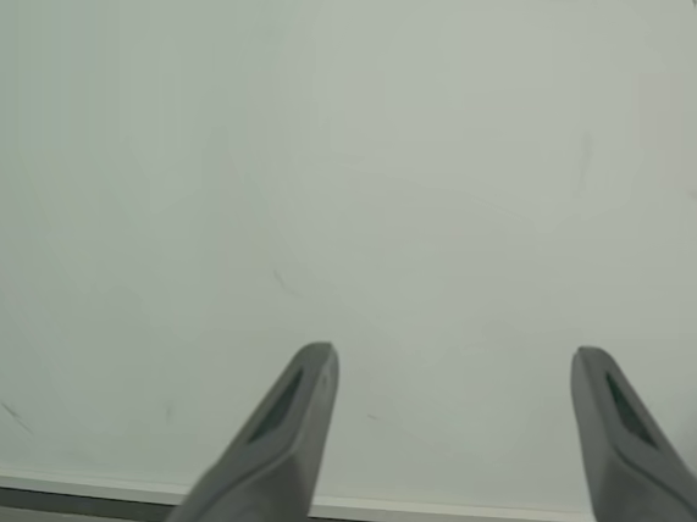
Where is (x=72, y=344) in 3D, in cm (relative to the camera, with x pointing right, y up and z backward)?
(-34.3, -10.8, -80.5)

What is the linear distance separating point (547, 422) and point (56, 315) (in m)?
0.605

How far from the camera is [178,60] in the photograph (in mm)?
611

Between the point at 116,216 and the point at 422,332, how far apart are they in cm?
35.5

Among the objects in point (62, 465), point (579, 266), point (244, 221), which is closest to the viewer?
point (579, 266)

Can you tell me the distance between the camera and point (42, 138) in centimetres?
70.4

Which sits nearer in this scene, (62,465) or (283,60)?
(283,60)

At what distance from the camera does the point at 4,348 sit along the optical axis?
33.66 inches

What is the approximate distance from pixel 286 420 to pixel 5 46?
716mm

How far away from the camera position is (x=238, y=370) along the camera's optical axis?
2.377ft

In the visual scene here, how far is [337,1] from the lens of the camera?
1.755ft

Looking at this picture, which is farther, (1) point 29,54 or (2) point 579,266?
(1) point 29,54

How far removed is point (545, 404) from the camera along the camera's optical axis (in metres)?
0.594

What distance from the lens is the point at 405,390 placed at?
651 millimetres

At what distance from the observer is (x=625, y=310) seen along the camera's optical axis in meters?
0.527

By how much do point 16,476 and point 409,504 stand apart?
611mm

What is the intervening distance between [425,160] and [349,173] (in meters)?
0.076

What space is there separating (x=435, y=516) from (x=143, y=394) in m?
0.398

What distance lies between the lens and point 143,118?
64.7cm

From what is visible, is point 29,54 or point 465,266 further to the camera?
point 29,54

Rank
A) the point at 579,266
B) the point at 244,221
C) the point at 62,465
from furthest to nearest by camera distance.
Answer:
the point at 62,465, the point at 244,221, the point at 579,266

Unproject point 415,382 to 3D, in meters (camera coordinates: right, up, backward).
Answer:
(0.069, -0.133, -0.643)

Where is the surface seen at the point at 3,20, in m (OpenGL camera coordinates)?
(-0.336, 0.235, -0.670)
